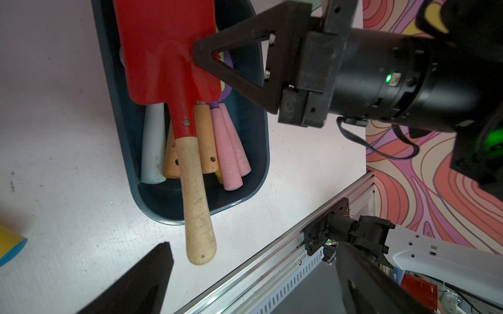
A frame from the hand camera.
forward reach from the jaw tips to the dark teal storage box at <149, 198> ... 3 inches.
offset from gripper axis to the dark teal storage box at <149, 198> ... Shift 4 inches left and 1 inch down.
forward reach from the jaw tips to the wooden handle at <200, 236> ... 1 inch.
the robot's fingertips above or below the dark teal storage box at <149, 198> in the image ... Below.
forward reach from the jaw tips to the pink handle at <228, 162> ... 5 inches.
